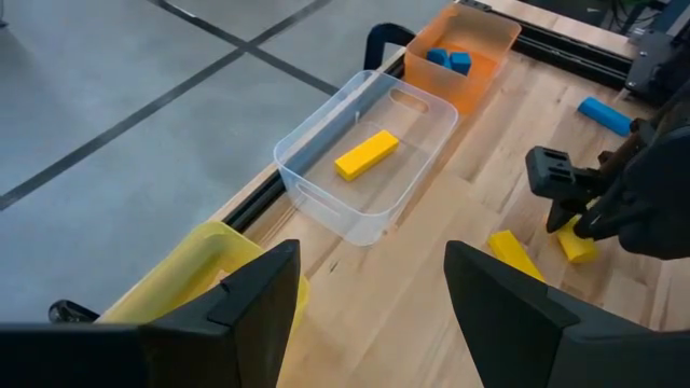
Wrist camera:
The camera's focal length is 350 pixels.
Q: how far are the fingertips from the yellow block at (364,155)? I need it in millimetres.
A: 349 millimeters.
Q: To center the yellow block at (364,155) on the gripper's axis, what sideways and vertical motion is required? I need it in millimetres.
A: 11 millimeters to the right, 48 millimeters down.
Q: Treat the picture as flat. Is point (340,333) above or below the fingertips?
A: Below.
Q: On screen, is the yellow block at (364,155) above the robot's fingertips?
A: Yes.
